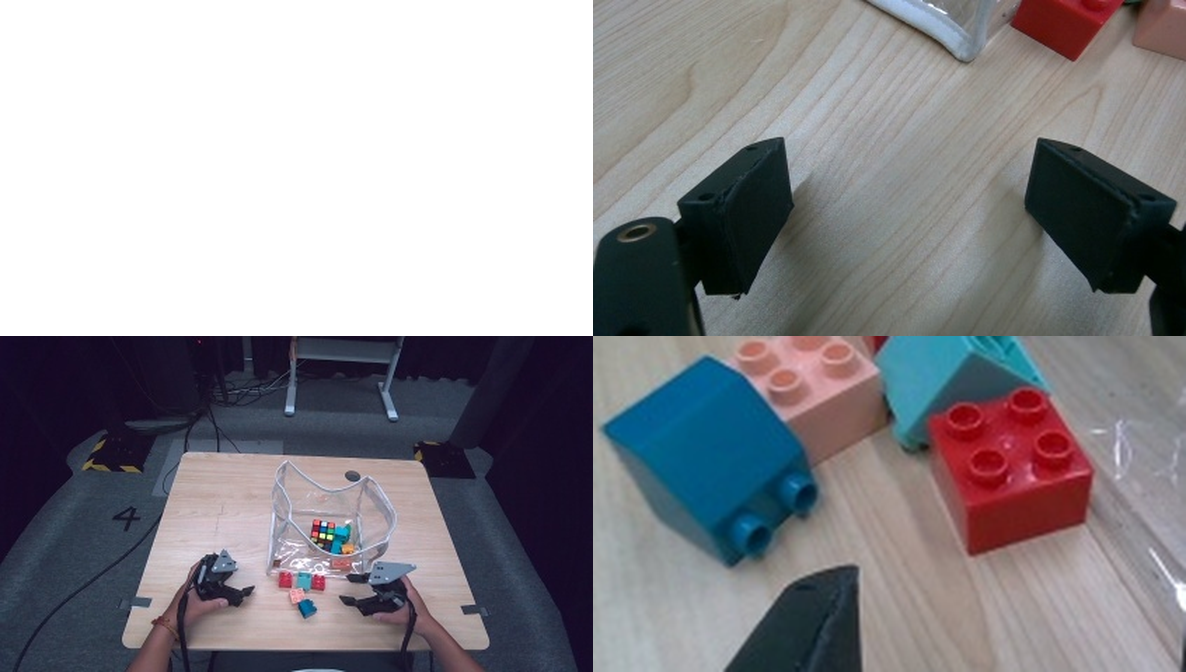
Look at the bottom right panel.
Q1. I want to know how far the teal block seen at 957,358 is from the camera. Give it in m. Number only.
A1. 0.162

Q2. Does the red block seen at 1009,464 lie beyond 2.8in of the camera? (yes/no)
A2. yes

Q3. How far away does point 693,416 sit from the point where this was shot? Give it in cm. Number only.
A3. 15.7

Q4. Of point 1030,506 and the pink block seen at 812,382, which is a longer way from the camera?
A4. pink block seen at 812,382

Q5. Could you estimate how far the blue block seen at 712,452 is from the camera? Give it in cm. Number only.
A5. 15.8

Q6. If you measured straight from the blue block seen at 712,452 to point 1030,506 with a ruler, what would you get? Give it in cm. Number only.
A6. 7.4

